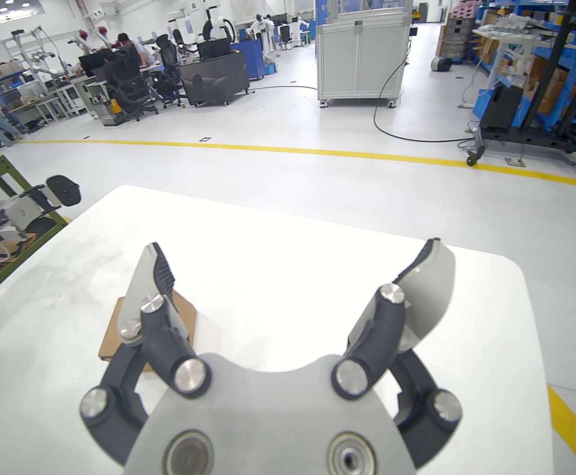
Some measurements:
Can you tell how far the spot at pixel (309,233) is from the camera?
~0.43 meters

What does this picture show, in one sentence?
A robot gripper reaches over a white table with a brown box on it, in a large workshop where people sit at desks among robotic equipment.

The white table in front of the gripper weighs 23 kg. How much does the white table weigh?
23 kg

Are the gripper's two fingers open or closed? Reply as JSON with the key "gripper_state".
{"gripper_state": "open"}

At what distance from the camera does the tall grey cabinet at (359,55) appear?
~2.04 meters

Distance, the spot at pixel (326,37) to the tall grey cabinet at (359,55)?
~0.37 meters

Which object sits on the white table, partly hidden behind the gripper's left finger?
A brown cardboard box

